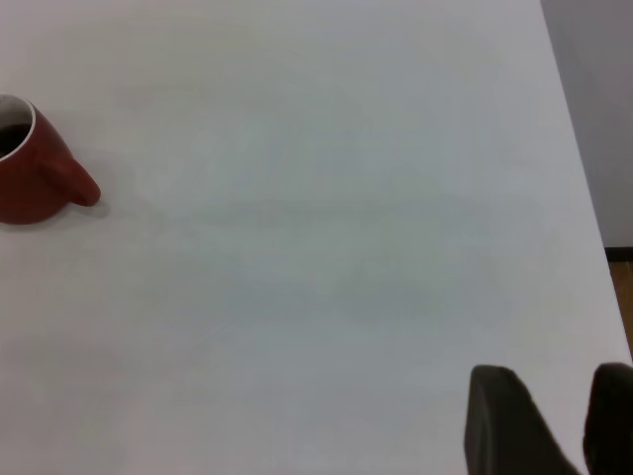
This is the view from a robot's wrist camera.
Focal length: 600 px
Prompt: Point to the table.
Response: column 326, row 257

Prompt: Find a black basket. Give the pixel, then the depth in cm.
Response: There isn't a black basket in this view.

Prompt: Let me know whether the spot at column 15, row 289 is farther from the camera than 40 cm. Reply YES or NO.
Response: YES

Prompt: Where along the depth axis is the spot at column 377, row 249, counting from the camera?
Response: 53.9 cm

